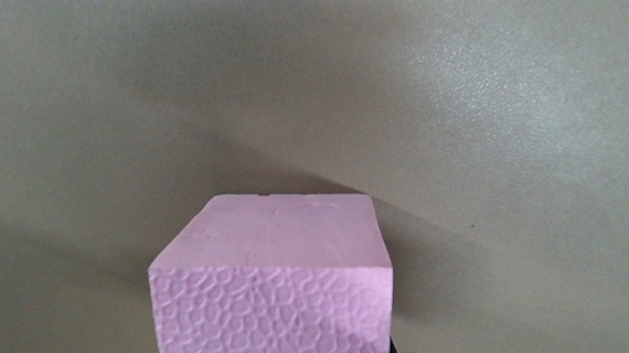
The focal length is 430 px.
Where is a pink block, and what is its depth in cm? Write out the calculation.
Position in the image: (273, 286)
Opposite edges: (153, 314), (390, 314)
Apparent span = 390 - 153 = 237 px
Actual span ≈ 5.8 cm
Depth = focal length × actual span / apparent span = 430 × 5.8 / 237 = 10.5 cm
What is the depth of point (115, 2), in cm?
15.3
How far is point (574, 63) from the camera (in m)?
0.141
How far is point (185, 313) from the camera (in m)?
0.104
